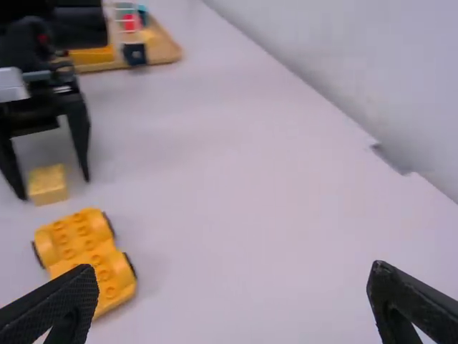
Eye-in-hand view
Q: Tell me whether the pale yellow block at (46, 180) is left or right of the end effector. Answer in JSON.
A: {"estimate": "left"}
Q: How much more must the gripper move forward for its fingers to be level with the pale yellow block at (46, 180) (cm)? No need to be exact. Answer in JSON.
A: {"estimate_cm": 18}
